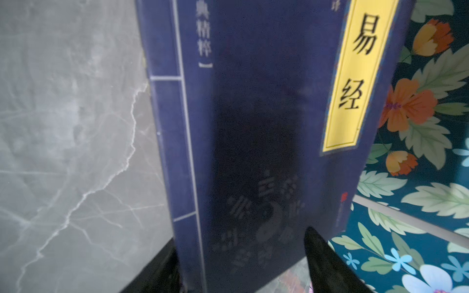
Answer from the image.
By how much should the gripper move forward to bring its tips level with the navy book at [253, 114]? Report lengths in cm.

0.6 centimeters

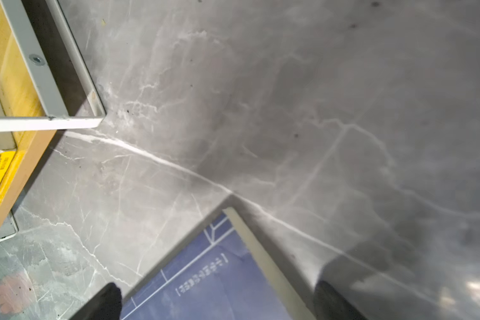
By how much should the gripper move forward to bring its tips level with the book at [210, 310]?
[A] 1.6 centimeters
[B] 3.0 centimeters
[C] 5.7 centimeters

A

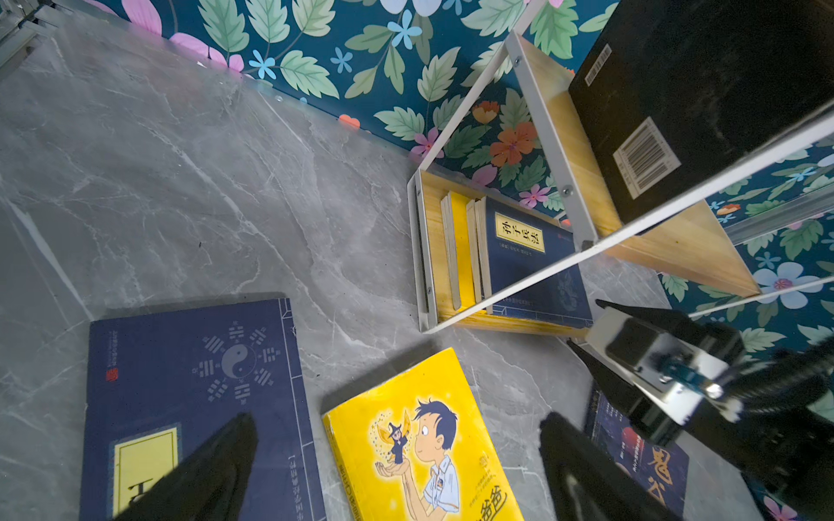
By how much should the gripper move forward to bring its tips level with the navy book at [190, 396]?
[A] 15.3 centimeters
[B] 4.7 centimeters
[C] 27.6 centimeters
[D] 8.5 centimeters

D

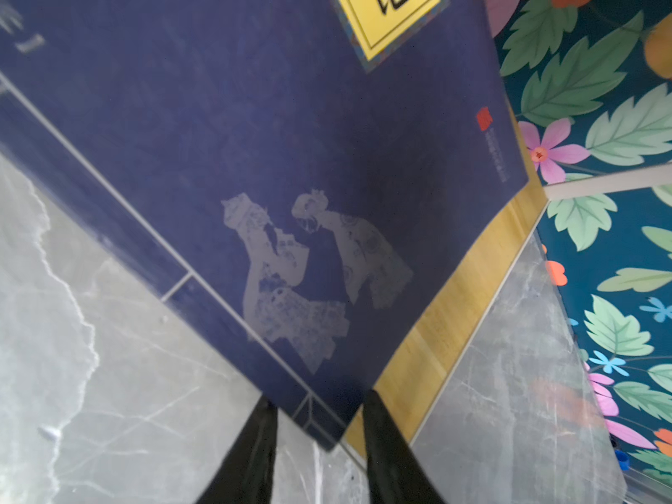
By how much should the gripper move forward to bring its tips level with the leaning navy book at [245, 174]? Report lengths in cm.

1.7 centimeters

